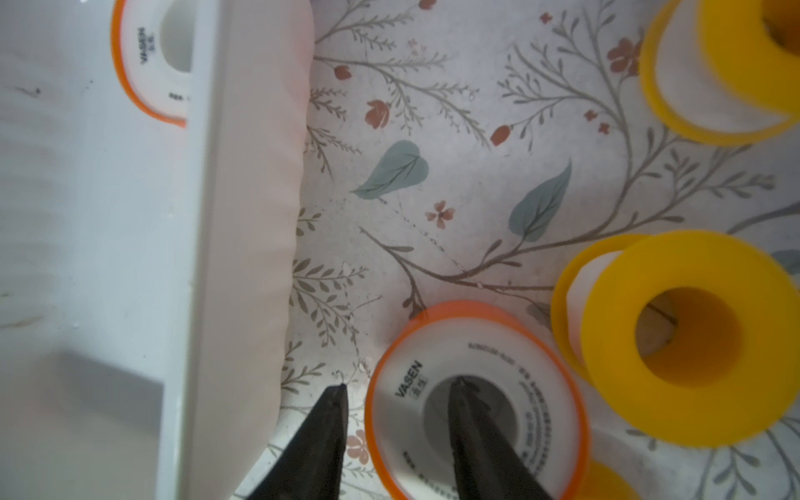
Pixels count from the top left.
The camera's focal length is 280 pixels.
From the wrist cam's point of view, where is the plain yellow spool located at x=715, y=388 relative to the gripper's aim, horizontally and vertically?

right 9.0 cm; up 1.8 cm

